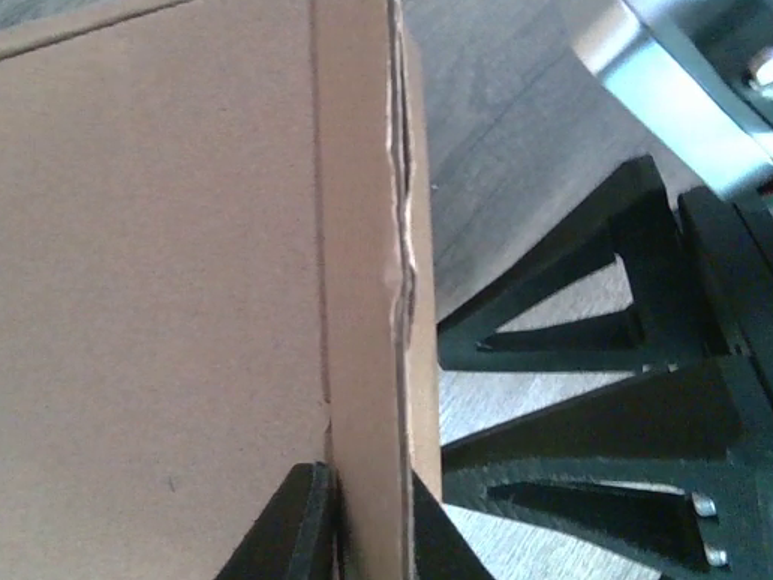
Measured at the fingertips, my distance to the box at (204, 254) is 81 millimeters.
